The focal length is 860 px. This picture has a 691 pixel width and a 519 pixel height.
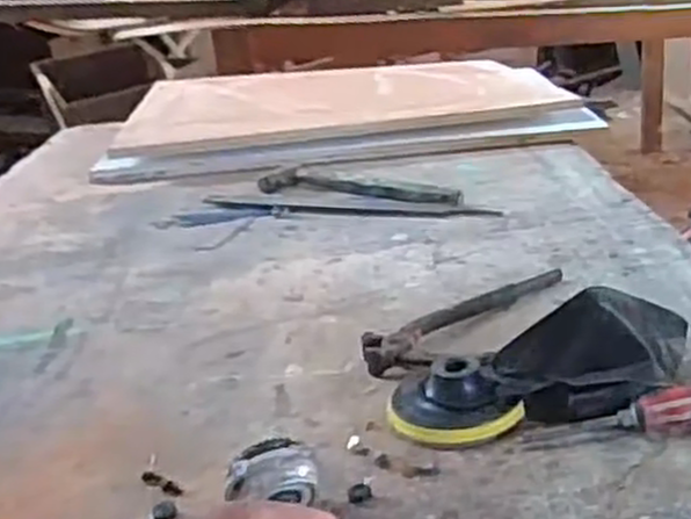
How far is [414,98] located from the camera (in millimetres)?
1617

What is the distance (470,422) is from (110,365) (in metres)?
0.30

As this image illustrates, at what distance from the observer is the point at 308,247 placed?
93.1 cm

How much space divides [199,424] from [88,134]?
1093 mm

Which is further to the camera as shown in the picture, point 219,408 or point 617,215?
point 617,215

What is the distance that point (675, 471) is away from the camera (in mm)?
480

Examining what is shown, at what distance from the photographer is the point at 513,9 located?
8.639 feet

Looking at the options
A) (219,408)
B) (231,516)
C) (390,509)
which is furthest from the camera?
(219,408)

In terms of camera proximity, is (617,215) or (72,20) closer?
(617,215)

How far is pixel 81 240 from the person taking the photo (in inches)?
41.86

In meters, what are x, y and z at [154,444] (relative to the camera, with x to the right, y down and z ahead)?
(-0.116, 0.119, 0.606)

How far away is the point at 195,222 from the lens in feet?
3.52

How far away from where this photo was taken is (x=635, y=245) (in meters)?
0.83

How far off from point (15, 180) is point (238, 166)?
0.967ft

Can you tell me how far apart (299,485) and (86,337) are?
0.35 m

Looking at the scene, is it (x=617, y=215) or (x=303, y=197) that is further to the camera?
(x=303, y=197)

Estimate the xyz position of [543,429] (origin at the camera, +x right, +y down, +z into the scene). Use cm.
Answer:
(12.6, 11.0, 54.3)

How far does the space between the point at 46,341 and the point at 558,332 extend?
43.7cm

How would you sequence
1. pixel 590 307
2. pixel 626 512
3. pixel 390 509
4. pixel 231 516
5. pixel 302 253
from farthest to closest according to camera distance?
1. pixel 302 253
2. pixel 590 307
3. pixel 390 509
4. pixel 626 512
5. pixel 231 516

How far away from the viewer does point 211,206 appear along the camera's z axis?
1108 mm

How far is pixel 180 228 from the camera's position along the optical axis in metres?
1.05

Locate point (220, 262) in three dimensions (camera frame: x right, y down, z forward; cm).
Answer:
(-11.6, 0.4, 92.0)

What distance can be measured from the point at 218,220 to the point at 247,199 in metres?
0.07
